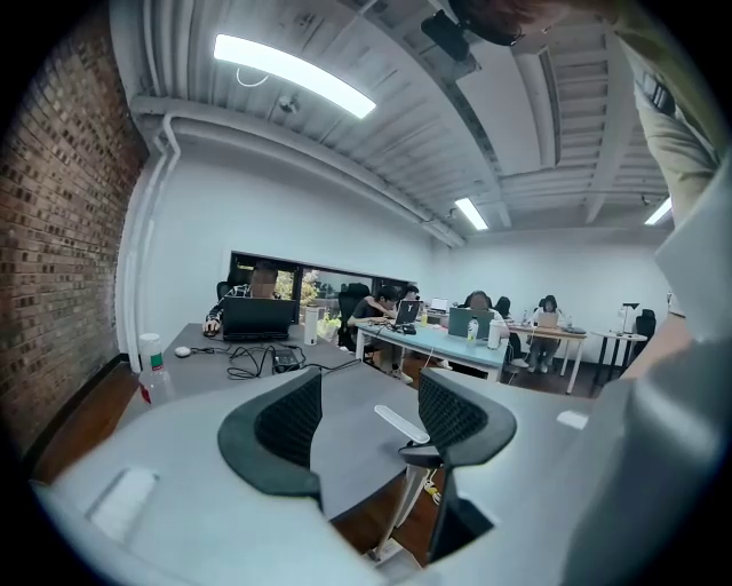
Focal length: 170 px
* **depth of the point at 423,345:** 1.1 meters
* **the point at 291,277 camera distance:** 2.3 meters
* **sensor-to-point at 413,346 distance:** 1.1 meters
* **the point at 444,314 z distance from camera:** 3.2 meters
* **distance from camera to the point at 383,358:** 1.7 meters
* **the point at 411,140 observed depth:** 1.7 meters
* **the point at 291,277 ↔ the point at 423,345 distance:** 2.0 meters
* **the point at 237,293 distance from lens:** 1.0 meters
